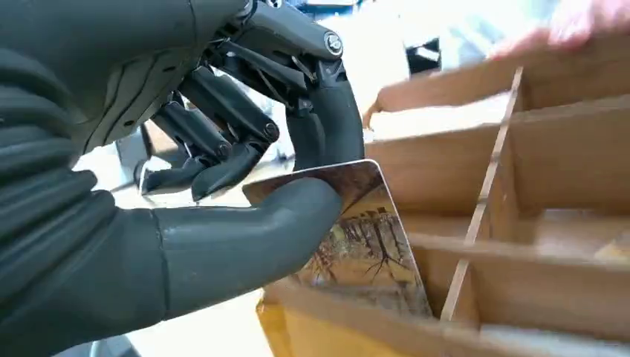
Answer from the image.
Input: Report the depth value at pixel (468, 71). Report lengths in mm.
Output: 244 mm or so.
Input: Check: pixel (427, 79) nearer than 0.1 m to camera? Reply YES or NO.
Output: NO
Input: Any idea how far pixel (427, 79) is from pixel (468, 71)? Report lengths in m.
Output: Estimated: 0.032 m.
